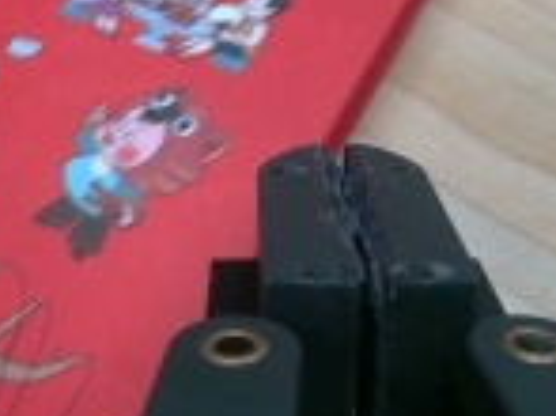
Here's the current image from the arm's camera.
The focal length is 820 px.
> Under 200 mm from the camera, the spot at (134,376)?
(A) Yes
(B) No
A
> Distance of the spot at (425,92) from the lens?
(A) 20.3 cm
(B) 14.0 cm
B
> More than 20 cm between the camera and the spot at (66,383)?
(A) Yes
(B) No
B
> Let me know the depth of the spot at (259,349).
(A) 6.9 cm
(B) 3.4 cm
A
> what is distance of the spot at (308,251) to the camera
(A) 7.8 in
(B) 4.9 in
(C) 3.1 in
C
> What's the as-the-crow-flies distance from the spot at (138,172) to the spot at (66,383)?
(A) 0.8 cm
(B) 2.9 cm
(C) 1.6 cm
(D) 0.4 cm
B
